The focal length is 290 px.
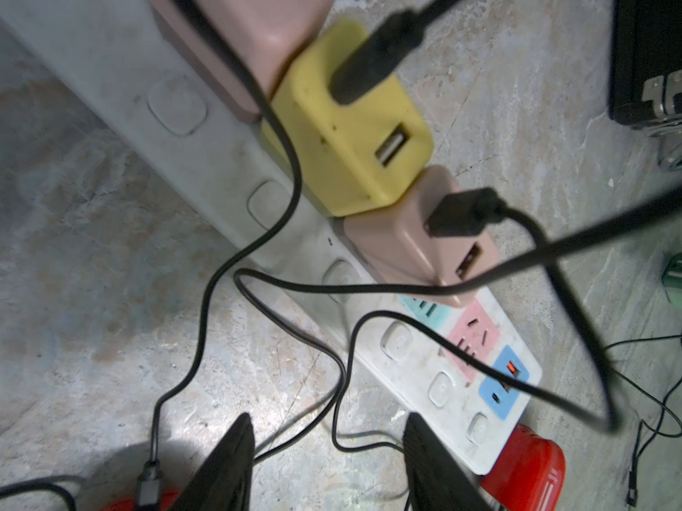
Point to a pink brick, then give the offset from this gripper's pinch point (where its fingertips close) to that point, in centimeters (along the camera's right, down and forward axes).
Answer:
(411,248), offset (2.4, -5.4, -1.1)

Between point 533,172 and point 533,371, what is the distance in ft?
0.441

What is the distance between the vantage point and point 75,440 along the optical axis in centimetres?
11.1

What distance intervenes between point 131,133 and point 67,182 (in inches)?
1.64

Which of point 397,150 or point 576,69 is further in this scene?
point 576,69

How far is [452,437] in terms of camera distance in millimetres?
164

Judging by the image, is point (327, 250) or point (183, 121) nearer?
point (183, 121)

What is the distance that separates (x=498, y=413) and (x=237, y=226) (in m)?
0.184

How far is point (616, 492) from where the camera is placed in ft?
1.061

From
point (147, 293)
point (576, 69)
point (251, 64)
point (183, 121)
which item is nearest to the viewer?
point (251, 64)

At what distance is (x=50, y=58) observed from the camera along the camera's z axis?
7.9cm

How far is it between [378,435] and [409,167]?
0.159m

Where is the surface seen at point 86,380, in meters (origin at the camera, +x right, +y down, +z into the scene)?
(-0.103, 0.047, 0.111)

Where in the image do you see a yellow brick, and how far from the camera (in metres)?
[345,133], 0.070 metres

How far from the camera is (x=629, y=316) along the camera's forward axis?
0.988ft

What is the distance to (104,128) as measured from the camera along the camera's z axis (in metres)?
0.107

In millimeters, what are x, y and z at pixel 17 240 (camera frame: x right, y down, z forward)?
(-118, -5, 99)

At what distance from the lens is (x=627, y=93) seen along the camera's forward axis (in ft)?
0.806

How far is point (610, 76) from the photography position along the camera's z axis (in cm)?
25.4
